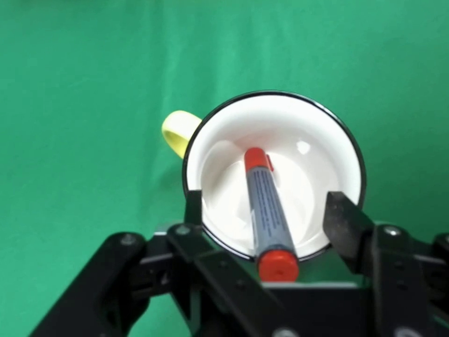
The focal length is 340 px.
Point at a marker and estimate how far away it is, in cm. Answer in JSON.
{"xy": [270, 211], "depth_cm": 17.3}
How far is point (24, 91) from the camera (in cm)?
31.1
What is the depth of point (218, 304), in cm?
8.4
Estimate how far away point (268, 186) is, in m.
0.19
